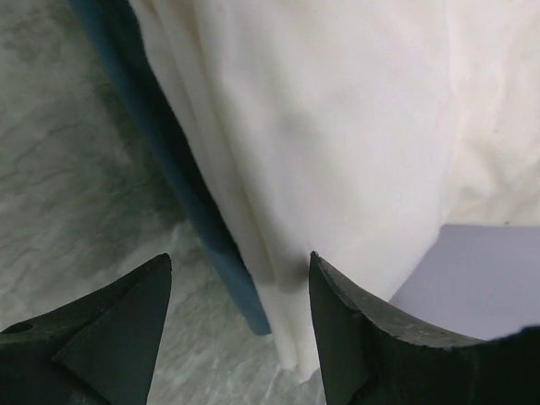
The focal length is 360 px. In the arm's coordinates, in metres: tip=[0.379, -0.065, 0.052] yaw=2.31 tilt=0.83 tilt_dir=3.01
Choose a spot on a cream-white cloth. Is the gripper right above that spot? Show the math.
Cream-white cloth: at (351, 127)
Where the gripper would land: (201, 241)
Gap right in the picture: about 0.056 m
Gap up in the picture: about 0.051 m
Picture right, in the arm's axes = (cos(yaw), sin(yaw)) = (cos(2.31), sin(2.31)) = (-0.674, 0.739)
Picture up, in the arm's axes = (-sin(yaw), cos(yaw)) = (-0.739, -0.674)
Move = gap right * picture right + gap up * picture up = 0.056 * (-0.674, 0.739) + 0.051 * (-0.739, -0.674) = (-0.075, 0.007) m
New position = tip + move = (0.379, -0.065) + (-0.075, 0.007) = (0.304, -0.058) m
Length of the move = sqrt((-0.075)^2 + 0.007^2) = 0.075 m
Lined up (within 0.02 m)? 0.075 >= 0.02, so no
